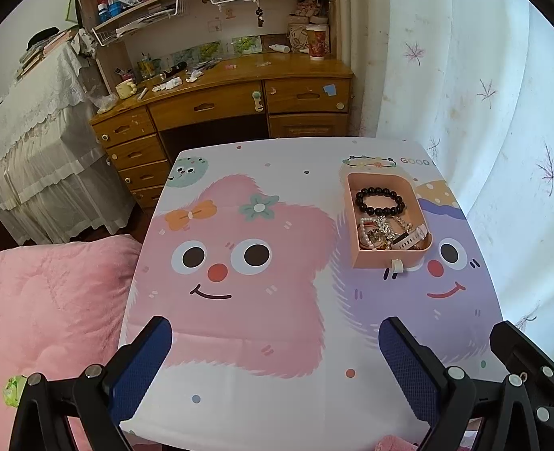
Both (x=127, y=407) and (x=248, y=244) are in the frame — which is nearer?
(x=127, y=407)

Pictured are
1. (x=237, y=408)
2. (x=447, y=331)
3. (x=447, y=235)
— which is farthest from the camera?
(x=447, y=235)

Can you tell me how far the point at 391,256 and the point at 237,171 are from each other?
36.9 centimetres

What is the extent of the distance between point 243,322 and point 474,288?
0.40 metres

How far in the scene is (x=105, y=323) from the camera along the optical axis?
48.5cm

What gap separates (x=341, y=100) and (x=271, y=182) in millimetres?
617

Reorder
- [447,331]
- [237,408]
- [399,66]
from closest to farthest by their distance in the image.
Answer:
[237,408] → [447,331] → [399,66]

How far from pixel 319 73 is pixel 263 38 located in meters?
0.58

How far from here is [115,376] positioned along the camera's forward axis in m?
0.06

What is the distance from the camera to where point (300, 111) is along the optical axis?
93.2 centimetres

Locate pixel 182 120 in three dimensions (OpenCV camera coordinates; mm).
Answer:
(-396, -455, 941)

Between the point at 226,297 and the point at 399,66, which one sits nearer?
the point at 226,297

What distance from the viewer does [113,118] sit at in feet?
2.85

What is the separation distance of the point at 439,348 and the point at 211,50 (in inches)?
61.81

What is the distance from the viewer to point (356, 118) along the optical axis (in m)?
0.91

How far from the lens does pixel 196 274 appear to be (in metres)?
0.39

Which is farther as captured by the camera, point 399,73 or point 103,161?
point 103,161

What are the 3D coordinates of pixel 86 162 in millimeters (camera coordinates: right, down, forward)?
(-975, -355, 969)

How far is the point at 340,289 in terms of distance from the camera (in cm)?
35.4

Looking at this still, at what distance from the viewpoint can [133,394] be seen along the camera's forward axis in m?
0.06

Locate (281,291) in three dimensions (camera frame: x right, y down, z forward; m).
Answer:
(0.007, 0.098, 0.361)

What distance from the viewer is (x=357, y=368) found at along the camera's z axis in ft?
0.91

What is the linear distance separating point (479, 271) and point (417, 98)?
1.507 feet
